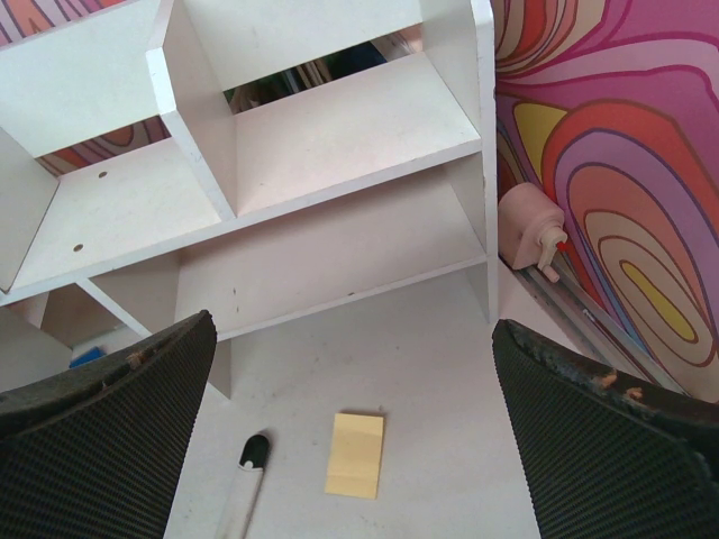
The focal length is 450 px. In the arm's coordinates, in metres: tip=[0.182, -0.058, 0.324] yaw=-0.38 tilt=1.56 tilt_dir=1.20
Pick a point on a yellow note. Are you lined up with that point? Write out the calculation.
Yellow note: at (355, 455)
Spot straight below the gripper: (448, 518)
Error right in the picture ≈ -0.084 m
Error up in the picture ≈ 0.059 m
Picture right, in the arm's axes = (cos(yaw), sin(yaw)) = (cos(-0.38), sin(-0.38)) = (0.929, -0.371)
Picture up, in the arm's axes = (-sin(yaw), cos(yaw)) = (0.371, 0.929)
Move = error right * picture right + error up * picture up = -0.084 * (0.929, -0.371) + 0.059 * (0.371, 0.929) = (-0.056, 0.086) m
Target = tip + move = (0.182, -0.058) + (-0.056, 0.086) = (0.126, 0.028) m
Distance to move = sqrt((-0.056)^2 + 0.086^2) = 0.103 m
Lined up (within 0.02 m)? 0.103 >= 0.02, so no
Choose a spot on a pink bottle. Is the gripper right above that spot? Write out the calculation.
Pink bottle: at (530, 219)
Spot straight below the gripper: (448, 518)
Error right in the picture ≈ 0.128 m
Error up in the picture ≈ 0.276 m
Picture right, in the arm's axes = (cos(yaw), sin(yaw)) = (cos(-0.38), sin(-0.38)) = (0.929, -0.371)
Picture up, in the arm's axes = (-sin(yaw), cos(yaw)) = (0.371, 0.929)
Move = error right * picture right + error up * picture up = 0.128 * (0.929, -0.371) + 0.276 * (0.371, 0.929) = (0.221, 0.209) m
Target = tip + move = (0.182, -0.058) + (0.221, 0.209) = (0.403, 0.151) m
Distance to move = sqrt(0.221^2 + 0.209^2) = 0.304 m
Lined up (within 0.02 m)? 0.304 >= 0.02, so no
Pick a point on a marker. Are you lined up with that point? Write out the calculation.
Marker: at (238, 510)
Spot straight below the gripper: (448, 518)
Error right in the picture ≈ -0.197 m
Error up in the picture ≈ 0.012 m
Picture right, in the arm's axes = (cos(yaw), sin(yaw)) = (cos(-0.38), sin(-0.38)) = (0.929, -0.371)
Picture up, in the arm's axes = (-sin(yaw), cos(yaw)) = (0.371, 0.929)
Move = error right * picture right + error up * picture up = -0.197 * (0.929, -0.371) + 0.012 * (0.371, 0.929) = (-0.179, 0.084) m
Target = tip + move = (0.182, -0.058) + (-0.179, 0.084) = (0.003, 0.026) m
Distance to move = sqrt((-0.179)^2 + 0.084^2) = 0.198 m
Lined up (within 0.02 m)? 0.198 >= 0.02, so no
